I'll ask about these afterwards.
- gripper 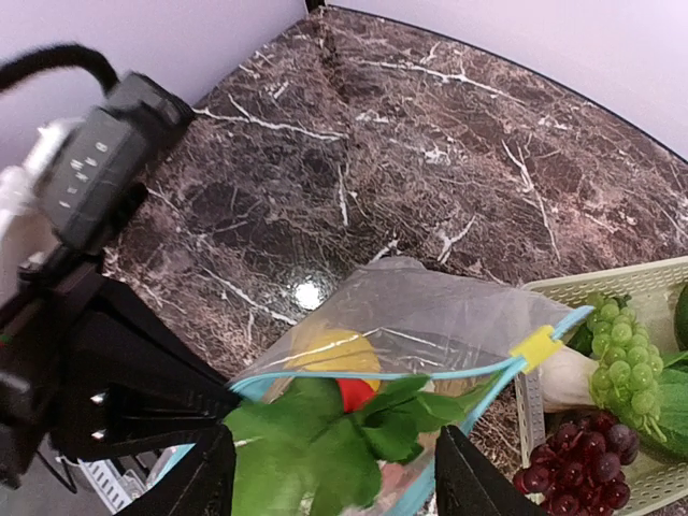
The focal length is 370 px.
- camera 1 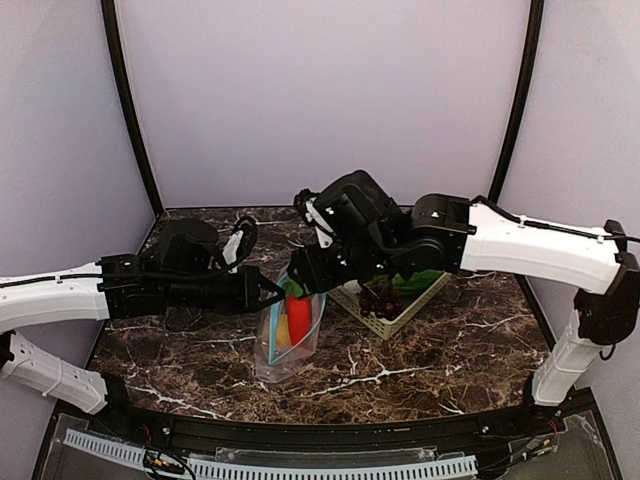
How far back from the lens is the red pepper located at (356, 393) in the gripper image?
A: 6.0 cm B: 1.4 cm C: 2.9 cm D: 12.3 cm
D

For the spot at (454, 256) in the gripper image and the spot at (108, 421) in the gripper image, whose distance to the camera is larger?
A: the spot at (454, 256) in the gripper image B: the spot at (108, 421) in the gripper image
A

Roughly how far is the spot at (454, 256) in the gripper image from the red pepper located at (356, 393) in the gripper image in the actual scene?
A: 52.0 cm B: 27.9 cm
B

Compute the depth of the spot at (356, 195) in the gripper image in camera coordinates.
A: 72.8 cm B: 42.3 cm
B

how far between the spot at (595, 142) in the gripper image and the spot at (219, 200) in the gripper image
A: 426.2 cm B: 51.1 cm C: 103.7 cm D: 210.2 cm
B

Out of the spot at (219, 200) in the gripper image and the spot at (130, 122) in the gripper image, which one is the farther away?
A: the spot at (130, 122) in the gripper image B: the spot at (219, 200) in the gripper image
B

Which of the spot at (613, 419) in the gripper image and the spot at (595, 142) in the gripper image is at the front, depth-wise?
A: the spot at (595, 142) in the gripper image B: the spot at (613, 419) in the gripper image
B

